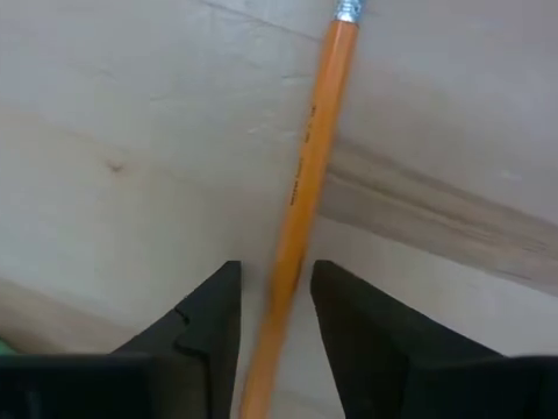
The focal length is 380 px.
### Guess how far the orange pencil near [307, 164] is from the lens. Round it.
4 in.

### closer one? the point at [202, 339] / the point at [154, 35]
The point at [202, 339].

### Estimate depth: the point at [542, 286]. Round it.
4 in.

